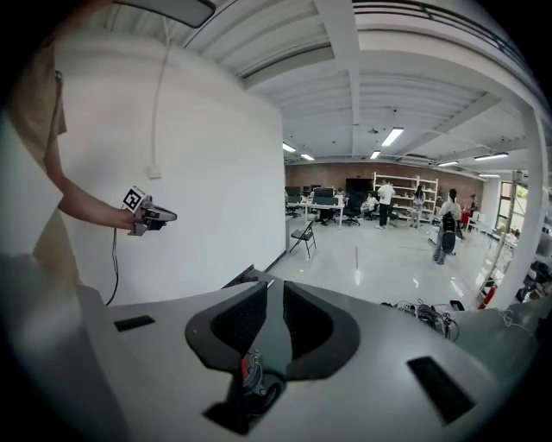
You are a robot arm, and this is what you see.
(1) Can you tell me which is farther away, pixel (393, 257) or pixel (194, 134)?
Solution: pixel (393, 257)
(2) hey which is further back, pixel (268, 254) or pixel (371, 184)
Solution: pixel (371, 184)
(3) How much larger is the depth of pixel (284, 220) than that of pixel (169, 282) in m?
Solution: ~1.70 metres
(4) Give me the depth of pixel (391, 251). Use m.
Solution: ~2.46 metres
